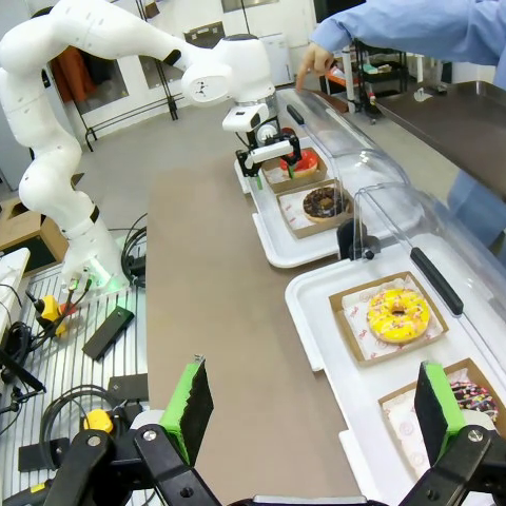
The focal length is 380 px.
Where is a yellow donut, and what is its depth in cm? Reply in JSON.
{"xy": [397, 318], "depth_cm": 53.9}
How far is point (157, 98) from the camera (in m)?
3.786
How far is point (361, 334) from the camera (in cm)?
56.5
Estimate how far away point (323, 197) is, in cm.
77.9
